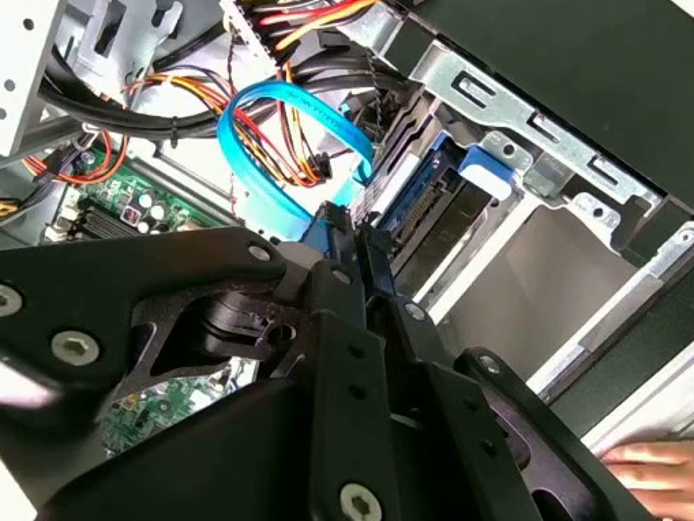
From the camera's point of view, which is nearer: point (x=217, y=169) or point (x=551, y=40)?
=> point (x=551, y=40)
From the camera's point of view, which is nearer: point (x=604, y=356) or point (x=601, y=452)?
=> point (x=604, y=356)
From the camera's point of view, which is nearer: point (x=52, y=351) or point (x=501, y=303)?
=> point (x=52, y=351)
